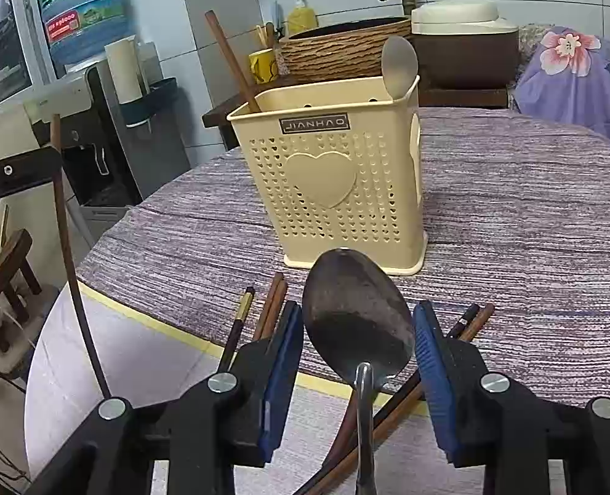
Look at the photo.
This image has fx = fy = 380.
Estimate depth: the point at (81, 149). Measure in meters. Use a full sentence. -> The estimated depth of the point at (81, 149) from the camera is 0.963 m.
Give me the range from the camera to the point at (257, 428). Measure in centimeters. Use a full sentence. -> The camera is separated from the point at (257, 428) by 7.4 cm.
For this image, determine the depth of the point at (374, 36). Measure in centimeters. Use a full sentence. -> From where the picture was taken, the point at (374, 36) is about 74.8 cm away.
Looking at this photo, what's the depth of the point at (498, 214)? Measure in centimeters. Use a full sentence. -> From the lens, the point at (498, 214) is about 33.8 cm away.
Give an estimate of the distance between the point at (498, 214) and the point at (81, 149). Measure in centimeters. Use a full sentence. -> Taking depth into account, the point at (498, 214) and the point at (81, 149) are 109.7 cm apart.
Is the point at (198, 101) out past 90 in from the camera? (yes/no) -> No.
